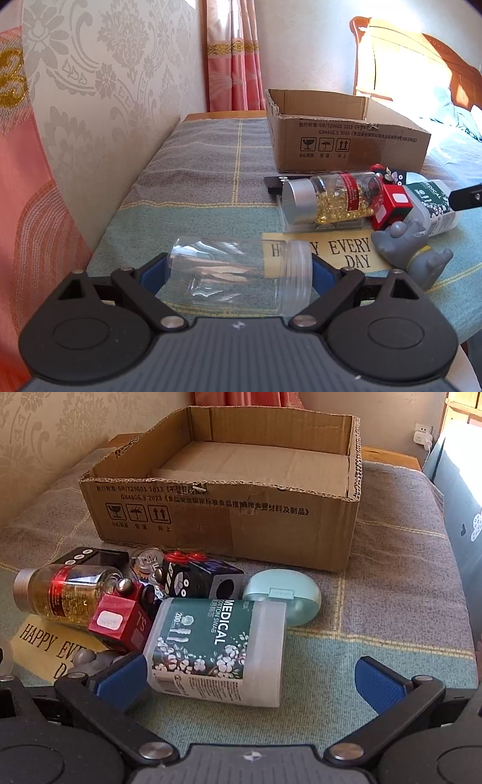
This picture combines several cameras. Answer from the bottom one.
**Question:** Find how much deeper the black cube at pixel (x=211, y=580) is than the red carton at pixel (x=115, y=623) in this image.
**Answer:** ~3.2 centimeters

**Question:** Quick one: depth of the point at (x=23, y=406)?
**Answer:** ~34.3 centimeters

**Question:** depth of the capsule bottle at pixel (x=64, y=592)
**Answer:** ~20.6 centimeters

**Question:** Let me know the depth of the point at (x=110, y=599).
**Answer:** ~20.2 centimeters

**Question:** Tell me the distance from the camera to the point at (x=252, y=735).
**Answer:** ~18.6 centimeters

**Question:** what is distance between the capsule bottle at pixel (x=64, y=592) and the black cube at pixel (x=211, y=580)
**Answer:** ~10.8 centimeters

